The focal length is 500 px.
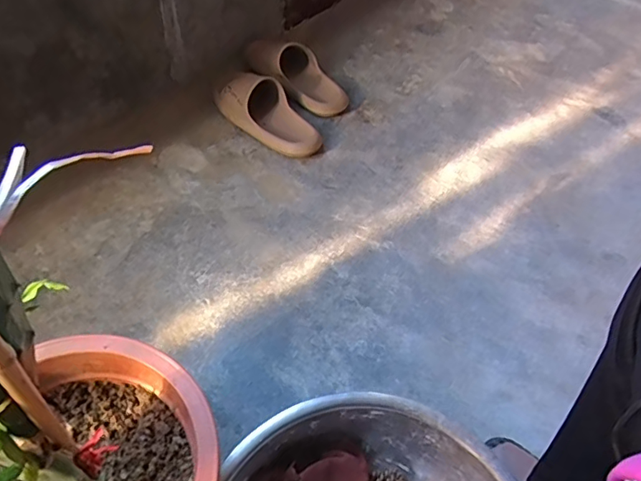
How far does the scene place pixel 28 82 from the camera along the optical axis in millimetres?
810

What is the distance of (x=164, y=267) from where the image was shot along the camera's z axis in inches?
31.92

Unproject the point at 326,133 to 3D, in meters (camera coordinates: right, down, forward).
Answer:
(0.013, -0.216, 1.008)

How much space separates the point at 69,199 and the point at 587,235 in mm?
936

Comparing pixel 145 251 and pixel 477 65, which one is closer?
pixel 145 251

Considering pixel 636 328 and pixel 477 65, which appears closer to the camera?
pixel 636 328

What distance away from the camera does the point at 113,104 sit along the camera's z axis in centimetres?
95.3

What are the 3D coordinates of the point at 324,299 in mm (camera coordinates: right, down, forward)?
(6, 94, 797)

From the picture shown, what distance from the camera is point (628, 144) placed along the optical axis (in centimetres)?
108.9

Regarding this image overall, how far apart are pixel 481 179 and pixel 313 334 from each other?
47.6cm

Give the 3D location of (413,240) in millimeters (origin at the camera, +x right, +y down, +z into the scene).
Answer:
(165, -1, 882)

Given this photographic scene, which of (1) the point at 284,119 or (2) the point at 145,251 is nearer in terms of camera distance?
(2) the point at 145,251

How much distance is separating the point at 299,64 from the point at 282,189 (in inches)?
11.81

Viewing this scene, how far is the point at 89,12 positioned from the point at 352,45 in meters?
0.593

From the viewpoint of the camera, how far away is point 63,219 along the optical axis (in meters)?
0.851

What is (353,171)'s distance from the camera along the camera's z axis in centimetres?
96.5

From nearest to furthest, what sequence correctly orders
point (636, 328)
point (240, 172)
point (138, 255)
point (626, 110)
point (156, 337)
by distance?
1. point (636, 328)
2. point (156, 337)
3. point (138, 255)
4. point (240, 172)
5. point (626, 110)

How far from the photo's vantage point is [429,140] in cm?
104.1

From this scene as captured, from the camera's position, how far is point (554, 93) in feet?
3.849

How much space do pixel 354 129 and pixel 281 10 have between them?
0.341 metres

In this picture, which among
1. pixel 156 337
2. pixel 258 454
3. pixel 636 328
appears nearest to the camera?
pixel 636 328

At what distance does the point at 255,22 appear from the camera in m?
1.064

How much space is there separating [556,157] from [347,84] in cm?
47.1
